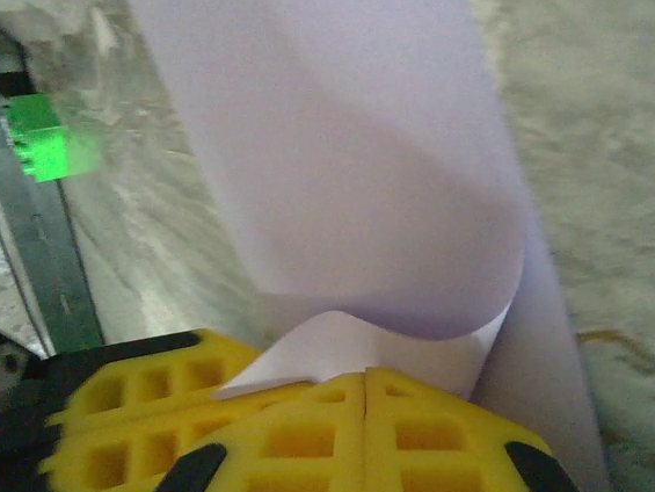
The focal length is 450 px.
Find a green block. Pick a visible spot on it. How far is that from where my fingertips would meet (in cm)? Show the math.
Where the fingertips would meet: at (364, 393), depth ≈ 9.3 cm
Green block: at (37, 131), depth ≈ 27.8 cm
Ahead = object depth - fingertip depth = 27.8 - 9.3 = 18.5 cm
Right of the fingertips ≈ -20.1 cm
Down from the fingertips ≈ -9.2 cm
Straight-line distance = sqrt(ahead^2 + right^2 + down^2) = sqrt(18.5^2 + (-20.1)^2 + (-9.2)^2) = 28.8 cm
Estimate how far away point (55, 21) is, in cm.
22.0
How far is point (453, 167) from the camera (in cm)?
7.4
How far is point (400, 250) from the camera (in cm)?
9.0
